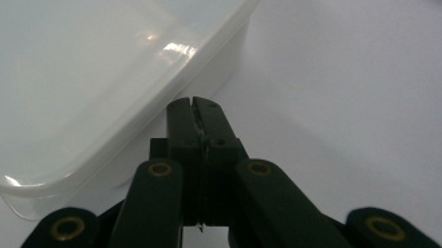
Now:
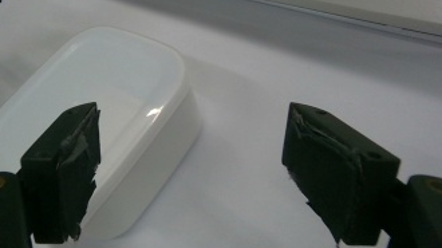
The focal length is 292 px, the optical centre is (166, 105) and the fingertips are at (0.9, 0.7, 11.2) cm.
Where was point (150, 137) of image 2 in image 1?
[177, 88]
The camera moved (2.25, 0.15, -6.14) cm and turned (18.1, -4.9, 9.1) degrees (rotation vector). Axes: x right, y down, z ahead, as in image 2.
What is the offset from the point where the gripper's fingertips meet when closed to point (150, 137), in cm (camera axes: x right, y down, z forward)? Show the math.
Same point in image 1: (177, 88)
Lens distortion: small
Corrected for the turn = (177, 88) rotated by (-18.1, 4.9, -9.1) degrees = (208, 178)
Shift in x = 208 - 150 = 58 px
Pixels from centre = 208 - 166 = 42 px
Depth = (focal length × move right - pixels from centre × move ahead) / shift = (292 × 2.25 - 42 × (-6.14)) / 58 = (657 - (-257.88)) / 58 = 914.88 / 58 = 15.8 cm
Right of the camera = (x - centre x) × depth / focal length = (150 - 166) × 15.8 / 292 = -0.9 cm
Down from the camera = (y - centre y) × depth / focal length = (137 - 105) × 15.8 / 292 = 1.7 cm
Offset = (right, down, depth) - fingertips = (-0.9, 1.7, 15.8) - (0.9, 0.7, 11.2) = (-1.8, 1.0, 4.6) cm
Would the fingertips close on that exact spot? no
